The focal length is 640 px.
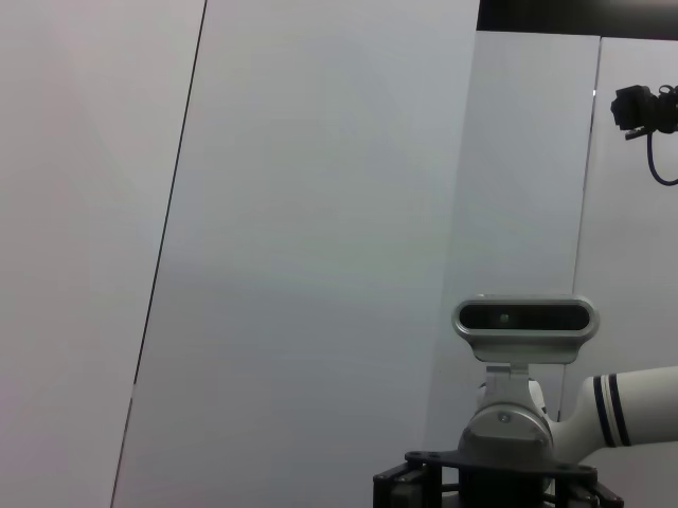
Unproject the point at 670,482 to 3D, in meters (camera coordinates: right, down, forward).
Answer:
(0.710, 0.474, 1.367)

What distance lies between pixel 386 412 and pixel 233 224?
0.332 meters

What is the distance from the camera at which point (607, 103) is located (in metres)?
1.460

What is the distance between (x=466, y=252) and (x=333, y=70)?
655 millimetres

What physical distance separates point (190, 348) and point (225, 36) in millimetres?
447

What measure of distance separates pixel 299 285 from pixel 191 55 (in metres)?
0.355

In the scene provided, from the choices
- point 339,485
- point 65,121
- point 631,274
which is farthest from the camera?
point 631,274

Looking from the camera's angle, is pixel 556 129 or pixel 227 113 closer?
pixel 227 113

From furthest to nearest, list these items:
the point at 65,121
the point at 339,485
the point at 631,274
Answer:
the point at 631,274 → the point at 339,485 → the point at 65,121

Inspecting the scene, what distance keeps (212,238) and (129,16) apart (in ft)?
0.985

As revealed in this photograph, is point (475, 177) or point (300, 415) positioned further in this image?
point (475, 177)

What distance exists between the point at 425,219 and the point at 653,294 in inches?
29.23

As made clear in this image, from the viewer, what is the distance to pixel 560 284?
4.648ft

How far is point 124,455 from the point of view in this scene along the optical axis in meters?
0.856

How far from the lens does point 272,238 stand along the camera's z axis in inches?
35.56

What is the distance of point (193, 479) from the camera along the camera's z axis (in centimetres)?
85.3

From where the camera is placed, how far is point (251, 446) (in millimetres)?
861

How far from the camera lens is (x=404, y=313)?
88.6cm

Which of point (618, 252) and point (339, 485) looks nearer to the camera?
point (339, 485)

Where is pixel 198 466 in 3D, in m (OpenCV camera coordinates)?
(-0.176, 0.276, 0.856)

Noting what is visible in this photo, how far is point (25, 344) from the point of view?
0.649 meters

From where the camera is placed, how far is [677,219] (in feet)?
4.591

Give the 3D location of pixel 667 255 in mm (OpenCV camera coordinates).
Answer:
(716, -3, 1391)
